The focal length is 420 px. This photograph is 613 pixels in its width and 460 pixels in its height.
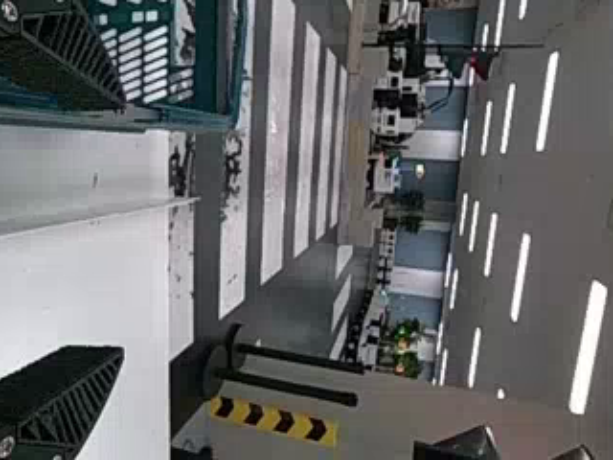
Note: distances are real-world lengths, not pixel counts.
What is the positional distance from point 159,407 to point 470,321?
31.253 feet

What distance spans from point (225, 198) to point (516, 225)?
219.47 inches

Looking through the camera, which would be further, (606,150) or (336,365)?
(606,150)

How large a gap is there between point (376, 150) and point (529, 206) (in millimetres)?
3903

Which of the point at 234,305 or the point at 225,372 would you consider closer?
the point at 225,372

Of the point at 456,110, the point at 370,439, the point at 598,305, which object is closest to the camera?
the point at 370,439

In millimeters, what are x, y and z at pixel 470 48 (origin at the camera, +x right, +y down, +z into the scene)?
(2186, -2433, 5679)

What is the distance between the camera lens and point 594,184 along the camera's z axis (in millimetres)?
4005

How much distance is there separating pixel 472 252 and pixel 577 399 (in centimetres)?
645.9

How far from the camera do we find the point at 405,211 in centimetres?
1383.8

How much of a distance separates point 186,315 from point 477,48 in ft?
17.621

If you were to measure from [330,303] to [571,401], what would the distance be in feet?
11.300

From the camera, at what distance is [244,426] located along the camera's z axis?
245.9 centimetres

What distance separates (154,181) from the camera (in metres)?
0.531

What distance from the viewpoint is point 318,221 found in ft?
16.846

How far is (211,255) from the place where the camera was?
2.369m

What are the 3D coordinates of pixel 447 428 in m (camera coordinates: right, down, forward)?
(0.814, 1.155, 2.462)

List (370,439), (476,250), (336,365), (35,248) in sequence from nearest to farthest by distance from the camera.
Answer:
(35,248) < (370,439) < (336,365) < (476,250)

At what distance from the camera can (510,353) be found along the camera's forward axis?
6085mm

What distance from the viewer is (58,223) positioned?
0.344 metres

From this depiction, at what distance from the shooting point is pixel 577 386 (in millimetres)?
3807

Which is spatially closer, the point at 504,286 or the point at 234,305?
the point at 234,305

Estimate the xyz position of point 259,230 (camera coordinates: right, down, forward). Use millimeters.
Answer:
(-357, 7, 3117)
